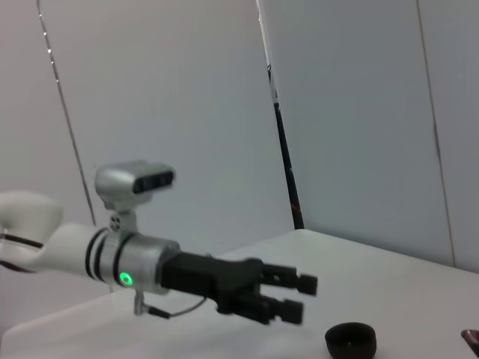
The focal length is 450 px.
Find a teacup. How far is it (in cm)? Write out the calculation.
Pixel: (351, 341)
Endpoints: (325, 340), (376, 340)
Apparent size = 376 - 325 = 51 px
Actual size ~ 5.1 cm
Distance from the camera = focal length * actual size / apparent size = 450 * 5.1 / 51 = 45.0 cm
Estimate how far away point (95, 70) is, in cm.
78.4
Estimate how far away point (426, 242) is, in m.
0.698
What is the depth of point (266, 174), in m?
0.950
